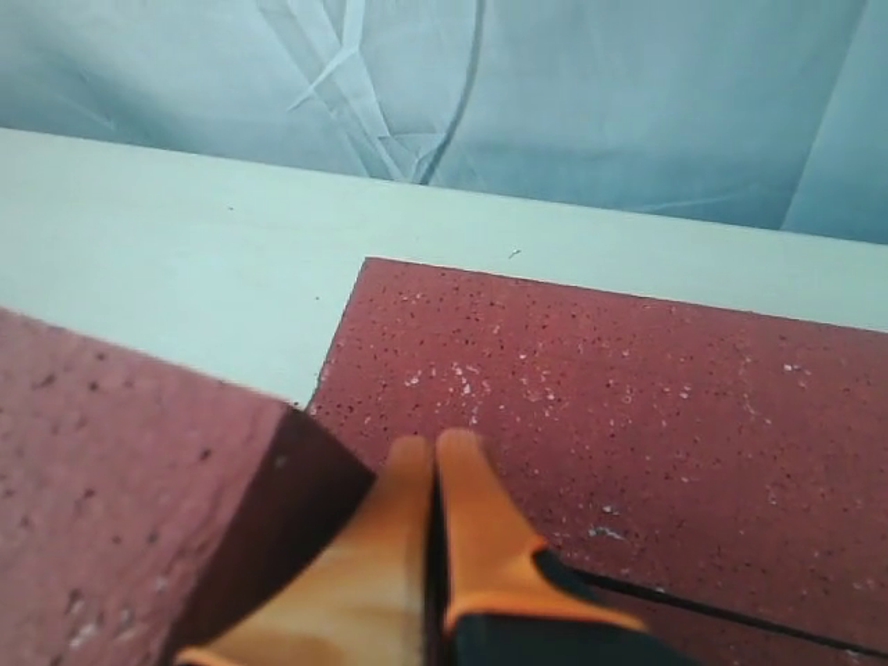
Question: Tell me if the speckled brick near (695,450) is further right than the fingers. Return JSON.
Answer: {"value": true}

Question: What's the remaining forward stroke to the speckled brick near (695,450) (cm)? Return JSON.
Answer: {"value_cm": 12.1}

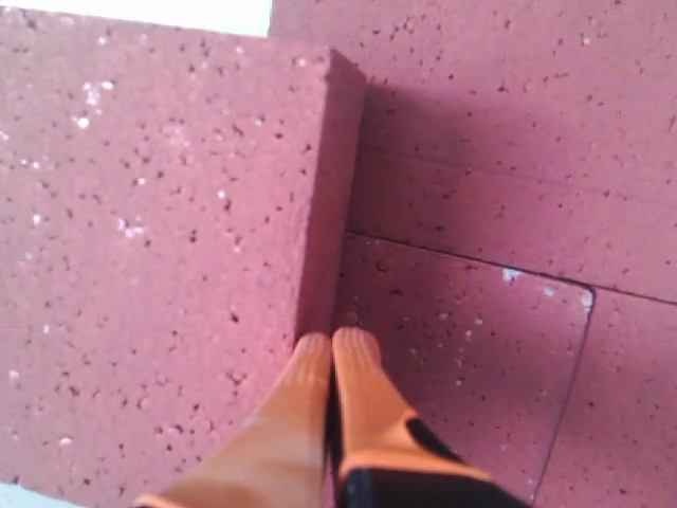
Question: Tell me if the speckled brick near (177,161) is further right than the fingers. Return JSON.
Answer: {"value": false}

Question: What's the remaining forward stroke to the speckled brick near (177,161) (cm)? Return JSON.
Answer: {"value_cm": 1.7}

